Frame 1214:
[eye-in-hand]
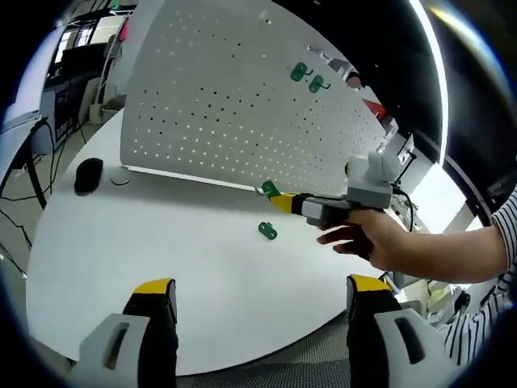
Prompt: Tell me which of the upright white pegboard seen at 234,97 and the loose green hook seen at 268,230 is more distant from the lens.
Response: The loose green hook.

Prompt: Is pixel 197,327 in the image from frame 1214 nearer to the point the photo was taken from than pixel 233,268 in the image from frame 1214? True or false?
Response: True.

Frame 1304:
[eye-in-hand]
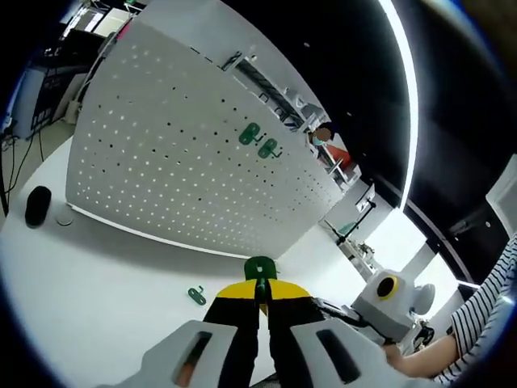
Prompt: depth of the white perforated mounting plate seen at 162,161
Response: Approximately 10 in.

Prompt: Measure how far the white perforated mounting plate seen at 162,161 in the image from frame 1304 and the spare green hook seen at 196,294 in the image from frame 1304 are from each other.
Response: Approximately 10 in.

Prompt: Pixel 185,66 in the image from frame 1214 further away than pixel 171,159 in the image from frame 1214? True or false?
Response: False.

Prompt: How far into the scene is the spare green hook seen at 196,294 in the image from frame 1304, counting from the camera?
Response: Approximately 12 in.

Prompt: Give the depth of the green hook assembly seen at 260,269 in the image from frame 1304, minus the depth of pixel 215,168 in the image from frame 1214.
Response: -10 in.

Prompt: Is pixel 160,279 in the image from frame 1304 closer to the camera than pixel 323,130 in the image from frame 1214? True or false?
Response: True.

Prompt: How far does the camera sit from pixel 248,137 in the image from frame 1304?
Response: Approximately 12 in.

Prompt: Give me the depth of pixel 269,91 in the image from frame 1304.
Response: Approximately 93 in.

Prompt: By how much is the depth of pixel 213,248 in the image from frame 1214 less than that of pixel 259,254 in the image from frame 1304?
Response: 11 in.

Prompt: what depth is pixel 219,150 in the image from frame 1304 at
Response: Approximately 11 in.

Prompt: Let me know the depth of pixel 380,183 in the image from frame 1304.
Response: Approximately 167 in.

